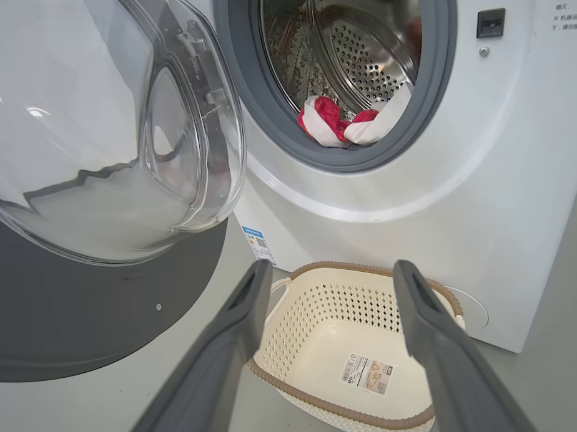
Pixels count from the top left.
* **camera proximity the surface at (343, 161) vs the white washing machine near (504, 200):** the white washing machine near (504, 200)
* **camera proximity the cream basket near (323, 307) vs the surface at (451, 300):** the surface at (451, 300)
* **camera proximity the surface at (536, 40) vs the surface at (356, 350):** the surface at (536, 40)
* **the surface at (311, 287) camera distance:** 566 millimetres
* **viewer distance to the surface at (243, 405):** 517 millimetres
